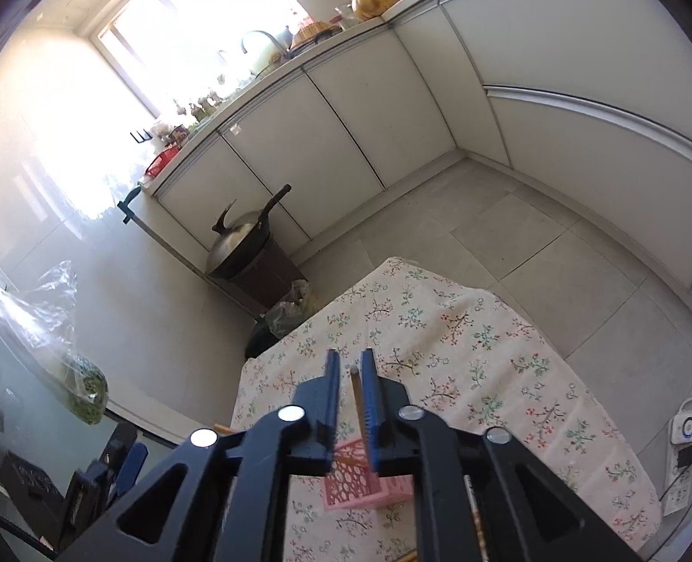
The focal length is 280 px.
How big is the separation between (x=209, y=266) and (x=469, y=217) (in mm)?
956

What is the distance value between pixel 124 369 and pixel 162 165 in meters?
0.905

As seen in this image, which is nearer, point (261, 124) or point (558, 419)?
point (558, 419)

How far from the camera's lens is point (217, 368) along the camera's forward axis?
85.2 cm

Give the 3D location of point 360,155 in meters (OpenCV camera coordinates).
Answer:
(0.060, -0.526, 1.099)

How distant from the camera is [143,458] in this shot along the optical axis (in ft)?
0.581

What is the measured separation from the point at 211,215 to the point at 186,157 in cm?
28.2

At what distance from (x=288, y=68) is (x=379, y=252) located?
32.28 inches

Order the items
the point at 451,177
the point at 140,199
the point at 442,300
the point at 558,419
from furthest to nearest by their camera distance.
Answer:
the point at 451,177, the point at 140,199, the point at 442,300, the point at 558,419

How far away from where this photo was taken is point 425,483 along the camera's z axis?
0.048 m

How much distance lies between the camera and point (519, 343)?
1.059 feet

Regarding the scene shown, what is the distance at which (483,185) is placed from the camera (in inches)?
39.55

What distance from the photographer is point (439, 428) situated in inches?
2.60

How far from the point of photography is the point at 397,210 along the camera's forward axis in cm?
122.6

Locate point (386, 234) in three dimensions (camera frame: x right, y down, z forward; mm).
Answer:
(166, -191, 1151)

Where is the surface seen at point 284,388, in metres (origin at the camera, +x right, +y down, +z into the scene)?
(-0.119, 0.208, 0.510)

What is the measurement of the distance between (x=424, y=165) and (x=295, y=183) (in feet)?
1.904

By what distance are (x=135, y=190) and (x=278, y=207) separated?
0.603m

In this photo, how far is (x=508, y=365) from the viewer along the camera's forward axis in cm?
31.3

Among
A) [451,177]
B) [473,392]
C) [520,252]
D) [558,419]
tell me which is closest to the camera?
[558,419]

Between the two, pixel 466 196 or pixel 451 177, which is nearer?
pixel 466 196

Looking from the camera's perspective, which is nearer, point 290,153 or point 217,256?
point 217,256

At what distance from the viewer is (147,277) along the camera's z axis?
0.766 m
